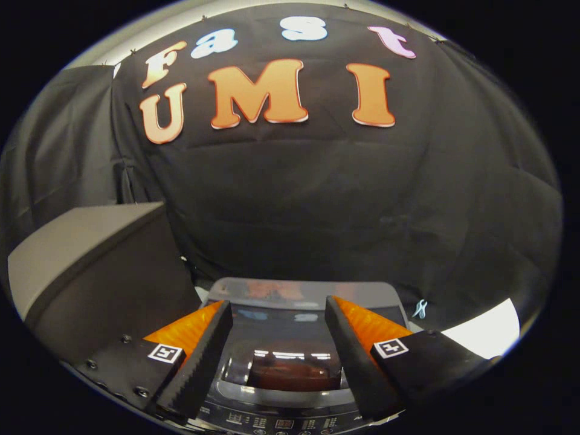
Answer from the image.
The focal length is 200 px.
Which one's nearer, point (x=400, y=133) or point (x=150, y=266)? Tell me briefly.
Point (x=150, y=266) is nearer.
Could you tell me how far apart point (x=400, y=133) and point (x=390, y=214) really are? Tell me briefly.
Just about 37.6 cm.
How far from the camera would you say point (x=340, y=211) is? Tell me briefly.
About 75.6 cm from the camera.
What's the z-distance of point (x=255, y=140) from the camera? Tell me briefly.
About 66.6 cm.
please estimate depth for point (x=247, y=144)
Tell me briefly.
It's roughly 67.7 cm from the lens.
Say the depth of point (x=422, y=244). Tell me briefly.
Roughly 75.4 cm from the viewpoint.
